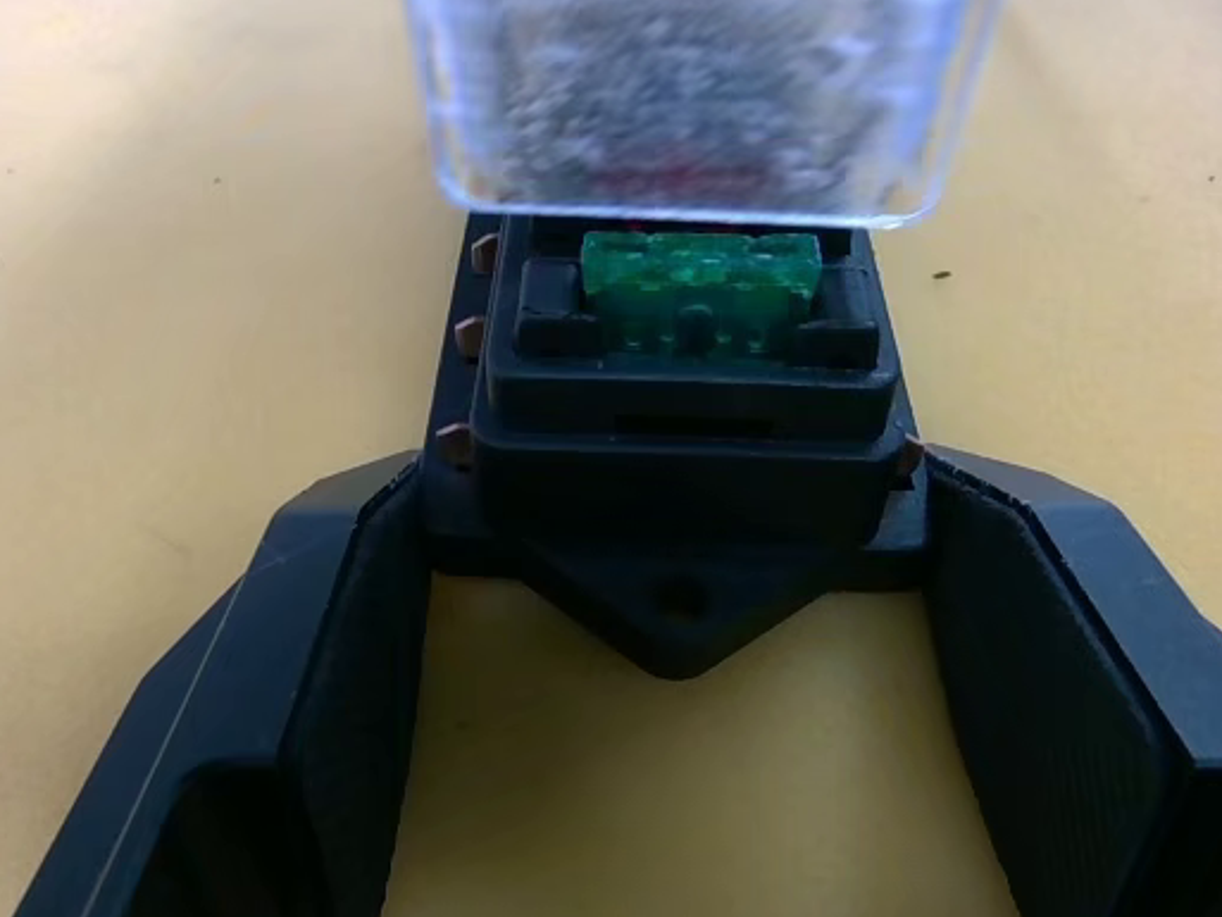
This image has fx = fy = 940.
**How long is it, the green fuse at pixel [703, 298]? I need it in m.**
~0.021 m

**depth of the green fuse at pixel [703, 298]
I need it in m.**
~0.084 m

